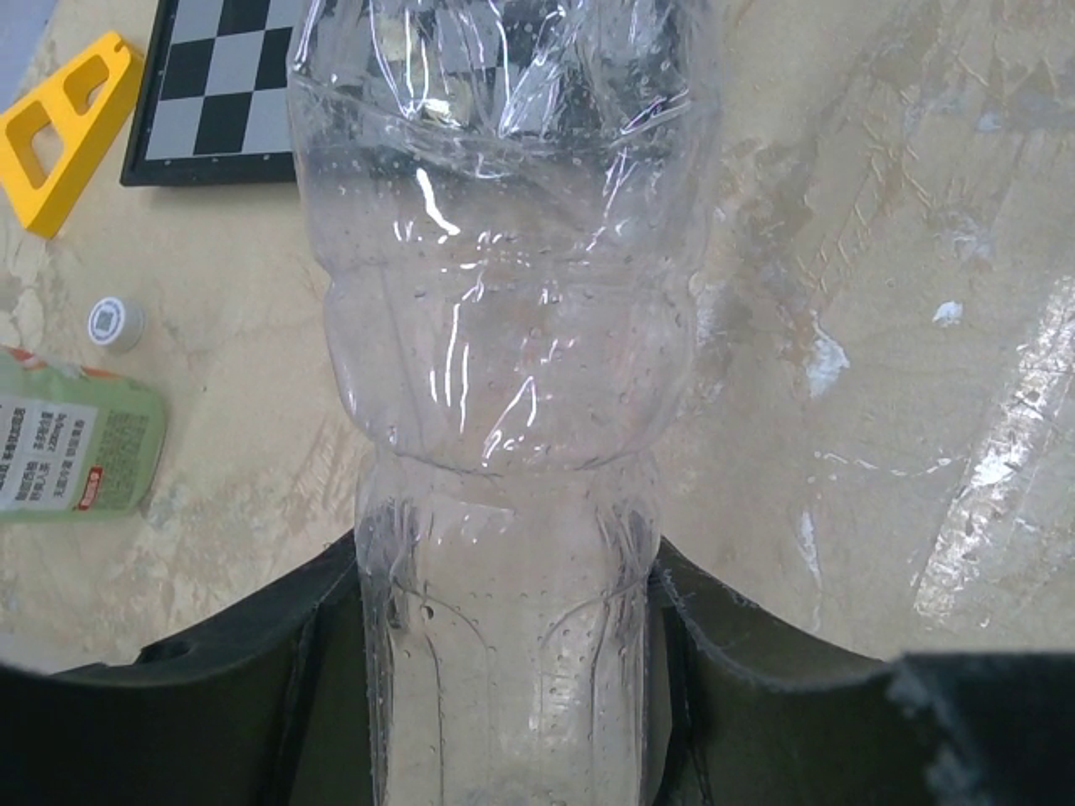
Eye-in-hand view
[request] Hey, can you tell me if the white cap at (118, 319) is wider than 10 mm? (yes/no)
[reply] Yes.
[request] When the white cap at (118, 319) is moved to the chessboard at (210, 116), is the motion up or down in the image?
[reply] up
[request] Does the chessboard at (210, 116) need to be pushed right or left to be horizontally centred in the photo?
[reply] right
[request] which way should the white cap at (118, 319) move sideways to be horizontally centered in the image? one word please.
[reply] right
[request] which direction does the bottle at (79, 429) have to move sideways to be centered in the pic?
[reply] right
[request] Tell me whether the bottle needs to go down or up in the image to reach the chessboard at (210, 116).
[reply] up
